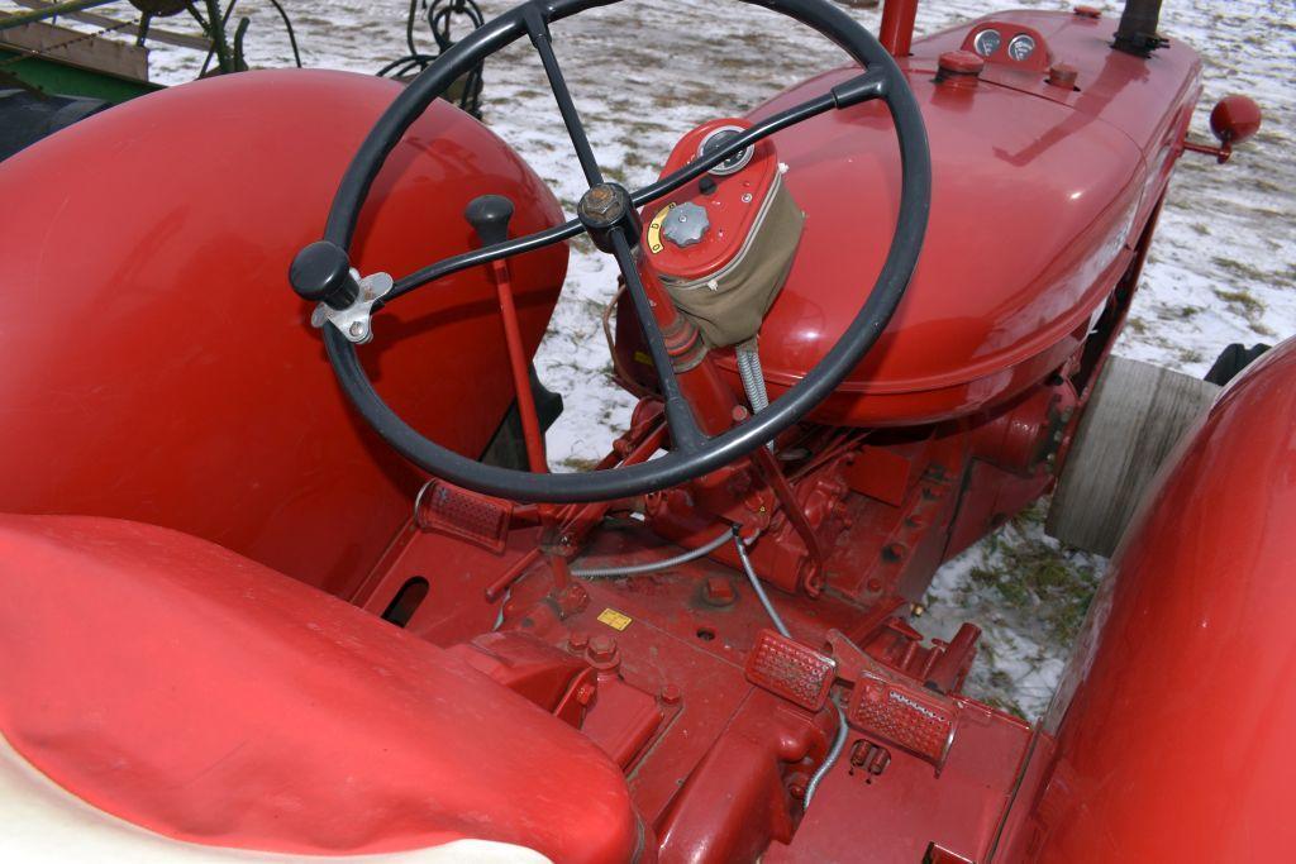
[request] What's the distance to the surface at (x=468, y=366) from the camera position?
[reply] 140.2 cm.
[request] depth of the metal clamp
[reply] 106.0 cm.
[request] How far from the camera would you say the surface at (x=31, y=192) is?
[reply] 111.7 cm.
[request] Kindly provide the distance between the metal clamp located at (x=356, y=310) and the surface at (x=468, y=366).
[reply] 34.5 cm.
[request] Looking at this photo, what's the depth of the surface at (x=147, y=134)?
[reply] 118.3 cm.
[request] Let me know the depth of the surface at (x=765, y=173).
[reply] 115.6 cm.
